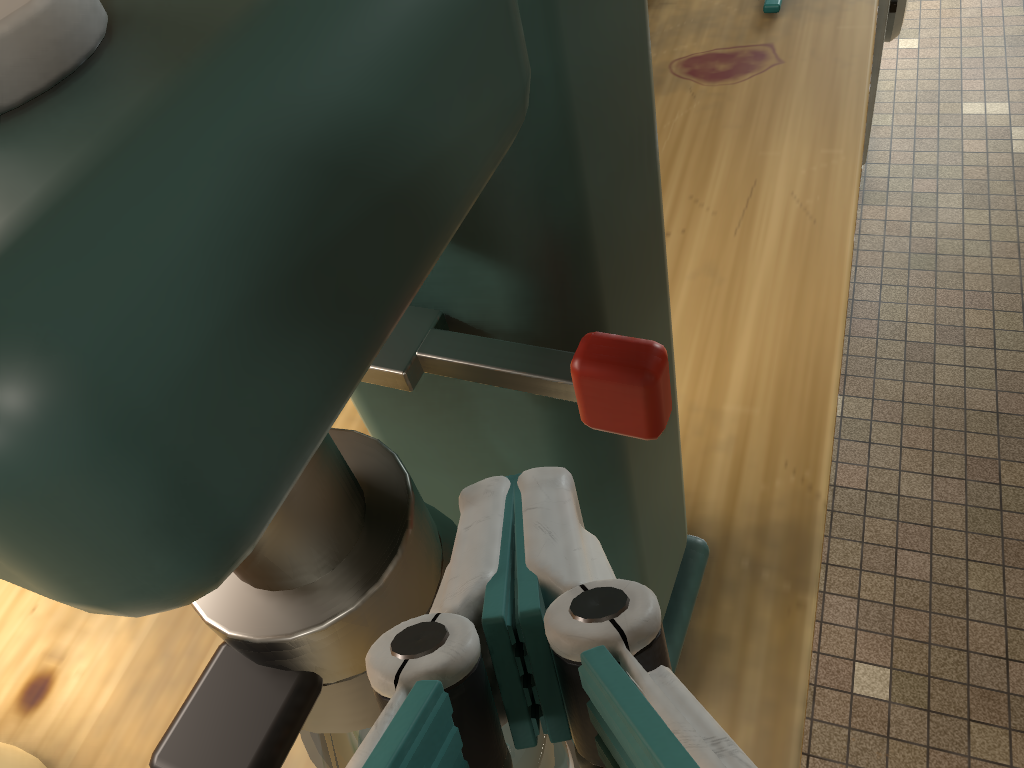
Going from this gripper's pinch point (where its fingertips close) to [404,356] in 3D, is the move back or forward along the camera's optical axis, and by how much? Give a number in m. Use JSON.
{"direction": "forward", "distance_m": 0.047}

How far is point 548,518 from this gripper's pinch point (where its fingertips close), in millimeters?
19

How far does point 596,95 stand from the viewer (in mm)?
192

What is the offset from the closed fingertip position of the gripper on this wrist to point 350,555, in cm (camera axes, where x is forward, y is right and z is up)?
(2.5, -4.1, -0.5)

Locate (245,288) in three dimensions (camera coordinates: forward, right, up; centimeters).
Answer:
(10.1, -3.3, 1.2)

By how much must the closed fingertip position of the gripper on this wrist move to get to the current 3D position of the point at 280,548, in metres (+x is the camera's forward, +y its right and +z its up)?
(0.010, -0.053, -0.001)

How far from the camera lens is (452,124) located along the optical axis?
139 millimetres

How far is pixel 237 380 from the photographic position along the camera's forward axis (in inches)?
4.04

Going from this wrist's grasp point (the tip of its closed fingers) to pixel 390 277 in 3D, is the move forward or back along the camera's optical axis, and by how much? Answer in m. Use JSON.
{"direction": "back", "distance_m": 0.039}

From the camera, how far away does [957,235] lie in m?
1.795

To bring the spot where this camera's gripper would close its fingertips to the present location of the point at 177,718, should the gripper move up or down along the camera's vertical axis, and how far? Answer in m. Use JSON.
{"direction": "down", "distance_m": 0.044}

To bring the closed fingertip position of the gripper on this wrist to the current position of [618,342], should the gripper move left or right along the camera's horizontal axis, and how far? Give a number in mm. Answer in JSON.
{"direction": "right", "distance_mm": 22}

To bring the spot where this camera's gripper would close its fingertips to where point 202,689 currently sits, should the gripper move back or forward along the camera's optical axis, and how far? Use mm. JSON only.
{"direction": "forward", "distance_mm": 29}

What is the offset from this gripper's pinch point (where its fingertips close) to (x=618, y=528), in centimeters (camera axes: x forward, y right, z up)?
(13.2, 3.6, -1.8)

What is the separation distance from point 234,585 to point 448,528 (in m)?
0.062

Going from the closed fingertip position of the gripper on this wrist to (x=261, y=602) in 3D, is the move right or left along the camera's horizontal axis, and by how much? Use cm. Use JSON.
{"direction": "left", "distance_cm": 6.0}

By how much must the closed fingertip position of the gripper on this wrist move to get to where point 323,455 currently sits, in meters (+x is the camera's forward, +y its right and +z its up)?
(0.010, -0.044, 0.019)

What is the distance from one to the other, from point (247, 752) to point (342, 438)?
0.077 meters

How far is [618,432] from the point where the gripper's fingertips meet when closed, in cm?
4.8

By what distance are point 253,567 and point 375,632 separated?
0.033 meters
